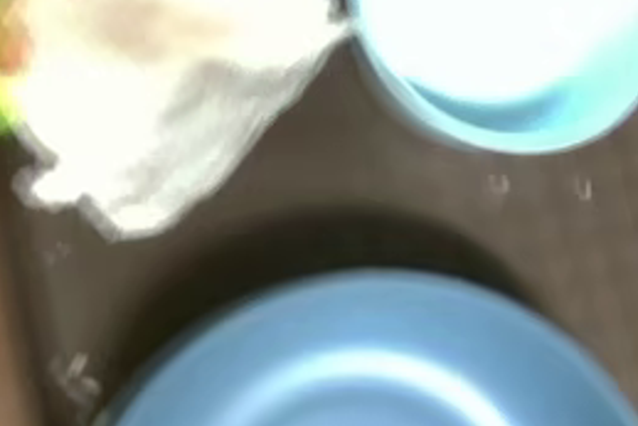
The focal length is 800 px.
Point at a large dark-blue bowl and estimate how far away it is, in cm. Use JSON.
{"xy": [353, 387], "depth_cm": 30.2}
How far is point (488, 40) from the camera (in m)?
0.34
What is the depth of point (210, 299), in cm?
30.6
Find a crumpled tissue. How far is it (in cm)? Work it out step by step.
Location: (171, 55)
Edge pixels: (30, 62), (323, 62)
Size in the image = 323 - 30 = 293 px
Real size: about 11.3 cm
Distance = focal length * real size / size in the image = 800 * 11.3 / 293 = 30.9 cm
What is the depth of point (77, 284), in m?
0.30
